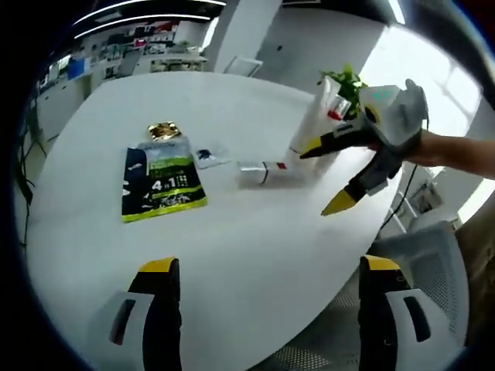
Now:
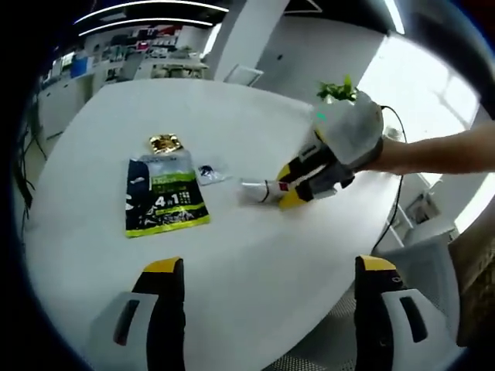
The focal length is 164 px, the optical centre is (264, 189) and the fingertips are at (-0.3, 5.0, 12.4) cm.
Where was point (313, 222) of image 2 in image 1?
[314, 207]
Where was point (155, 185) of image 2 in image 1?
[153, 170]
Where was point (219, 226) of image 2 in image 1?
[217, 208]
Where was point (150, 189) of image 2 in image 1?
[147, 174]
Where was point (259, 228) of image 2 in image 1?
[258, 211]
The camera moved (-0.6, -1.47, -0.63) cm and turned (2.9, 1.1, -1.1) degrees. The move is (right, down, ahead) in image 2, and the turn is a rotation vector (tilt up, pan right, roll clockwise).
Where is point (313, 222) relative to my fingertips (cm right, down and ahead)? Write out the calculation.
In image 1: (314, 207)
Lens distortion: small
Without the rotation = (314, 207) rotated by (-2.9, -1.1, 1.1) degrees = (310, 216)
Disparity in y = 216 − 222 = -6 px, too small to triangulate
Depth by eye ≈ 27.7 cm
Right of the camera ≈ 8.7 cm
Down from the camera ≈ 5.8 cm
Offset = (right, down, depth) − fingertips = (8.7, 5.8, 27.7) − (-0.3, 5.0, 12.4) = (9.0, 0.8, 15.3) cm
If I closed now, would that point be between the fingertips? no
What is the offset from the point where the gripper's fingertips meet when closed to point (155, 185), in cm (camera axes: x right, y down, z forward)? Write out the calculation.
In image 1: (153, 170)
Lens distortion: too large to triangulate
Depth by eye ≈ 20.3 cm
Right of the camera ≈ -16.0 cm
Down from the camera ≈ -0.6 cm
Offset = (right, down, depth) − fingertips = (-16.0, -0.6, 20.3) − (-0.3, 5.0, 12.4) = (-15.7, -5.6, 7.9) cm
If I closed now, would that point be between the fingertips? no
